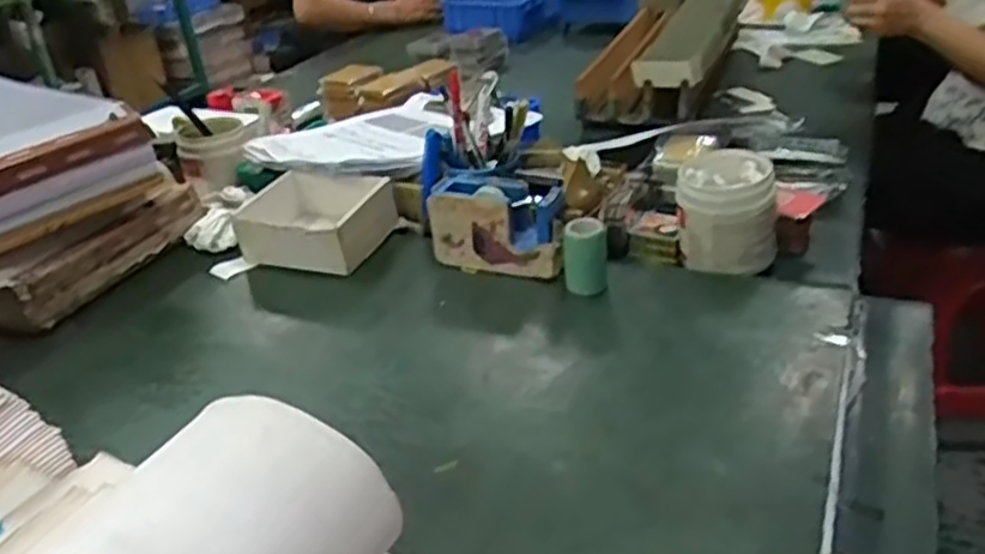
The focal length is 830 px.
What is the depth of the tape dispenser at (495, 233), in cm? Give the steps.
Endpoints: (426, 202), (563, 202)
Actual span ≈ 14.1 cm
Apparent span = 563 − 426 = 137 px
Depth = focal length × actual span ÷ apparent span = 830 × 14.1 ÷ 137 = 85.4 cm
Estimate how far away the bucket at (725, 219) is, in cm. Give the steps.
Endpoints: (725, 148), (725, 274)
Actual span ≈ 12.9 cm
Apparent span = 274 − 148 = 126 px
Depth = focal length × actual span ÷ apparent span = 830 × 12.9 ÷ 126 = 85.0 cm
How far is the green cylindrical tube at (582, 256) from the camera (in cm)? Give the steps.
Endpoints: (584, 216), (584, 296)
Actual span ≈ 7.7 cm
Apparent span = 296 − 216 = 80 px
Depth = focal length × actual span ÷ apparent span = 830 × 7.7 ÷ 80 = 79.9 cm
